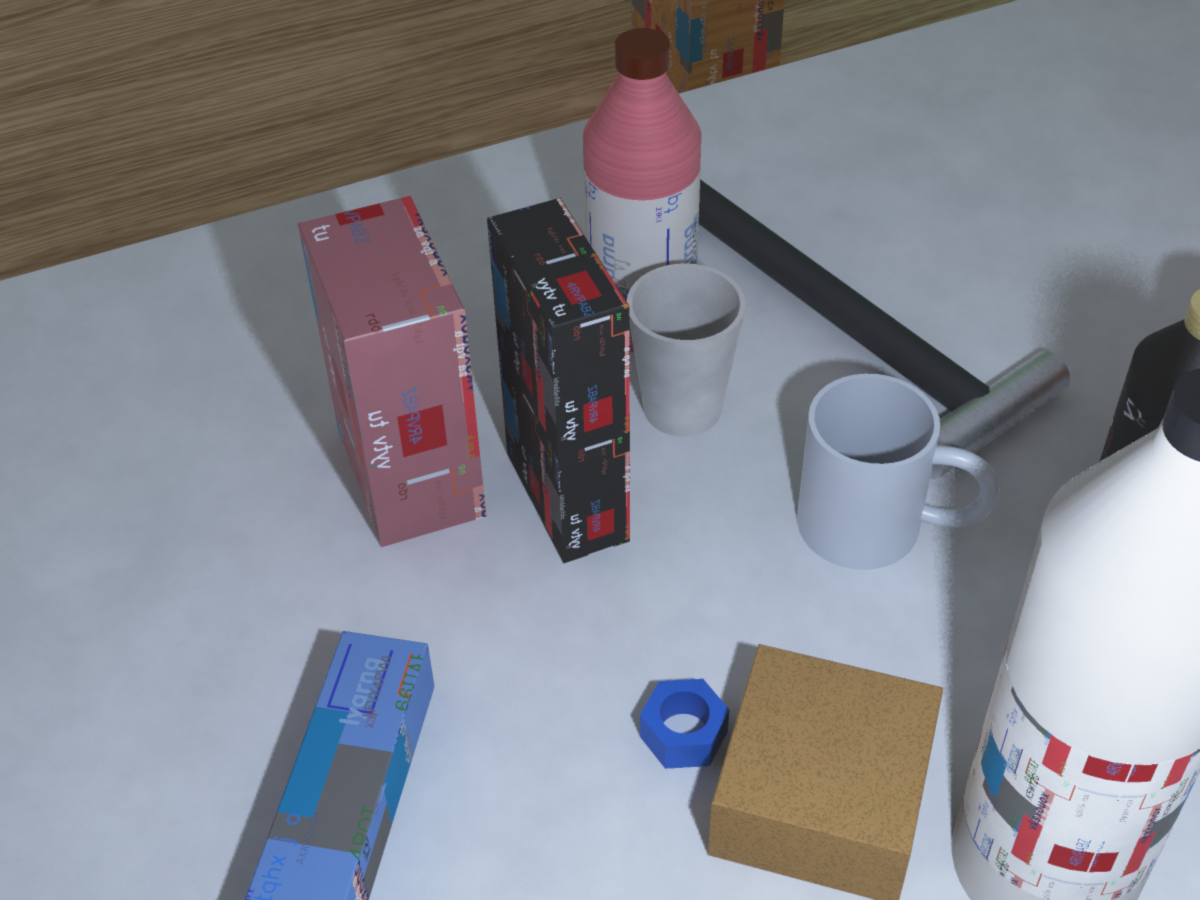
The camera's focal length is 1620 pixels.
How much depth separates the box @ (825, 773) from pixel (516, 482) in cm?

~18.9 centimetres.

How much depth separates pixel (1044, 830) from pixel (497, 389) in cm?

~30.9 centimetres.

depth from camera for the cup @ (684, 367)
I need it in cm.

~90.3 centimetres.

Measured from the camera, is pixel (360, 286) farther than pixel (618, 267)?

No.

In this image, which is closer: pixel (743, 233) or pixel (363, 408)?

Pixel (363, 408).

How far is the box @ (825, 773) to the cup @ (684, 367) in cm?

~25.7 centimetres.

